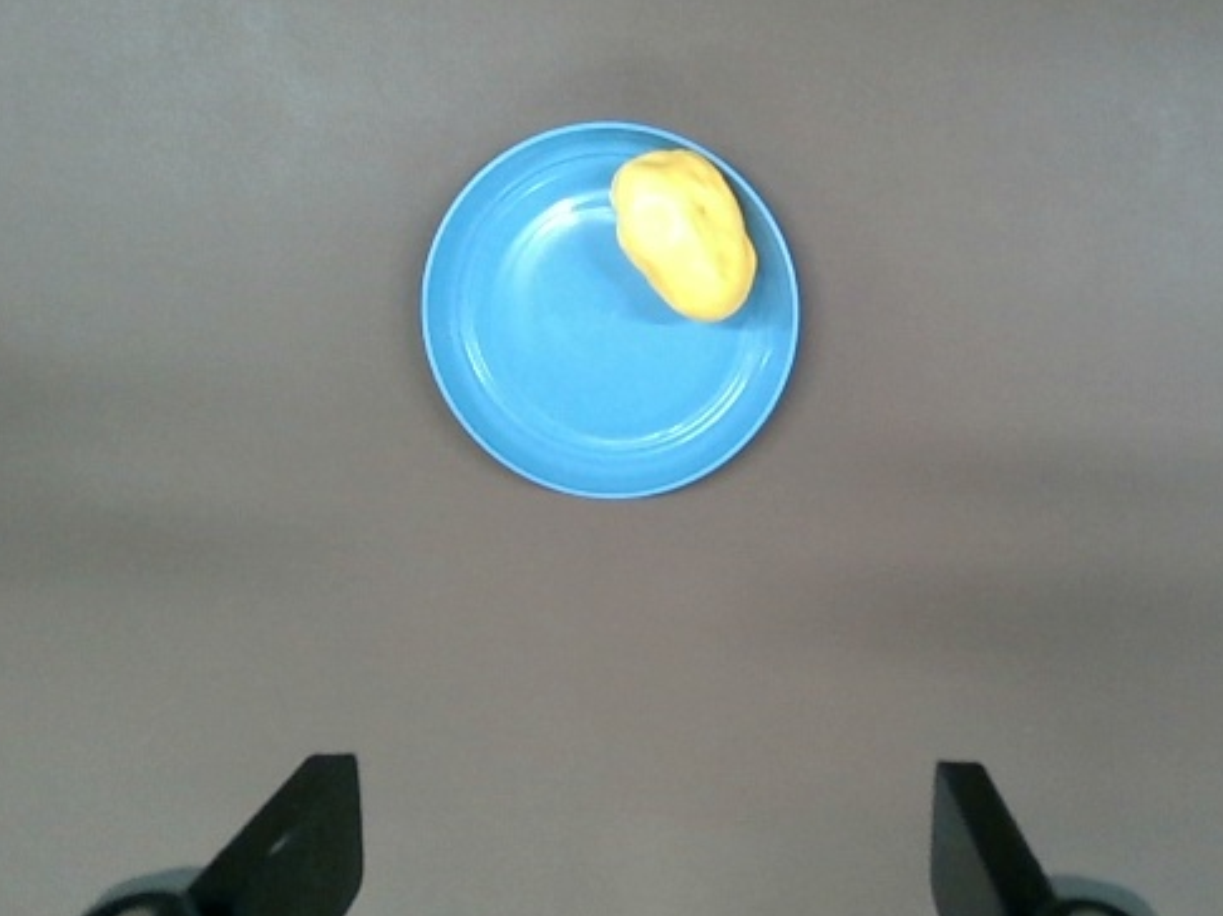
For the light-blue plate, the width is 19.9 centimeters.
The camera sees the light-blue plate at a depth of 54.0 centimeters.
